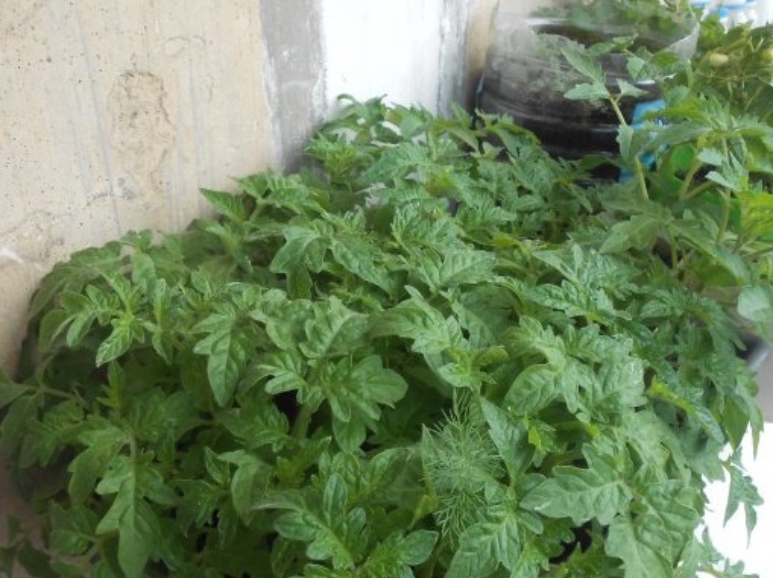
the black plastic pot at (550,76) depth beyond the serrated leaf at (128,516) (cm) = 38.9
pixel (559,143) depth beyond pixel (401,419) (cm) = 35.9
the green stem at (634,158) depth beyond pixel (18,99) (cm) = 12.4
3D dist the green stem at (634,158) to the serrated leaf at (128,516) (cm) = 42.7
pixel (76,179) depth value (cm) = 70.4
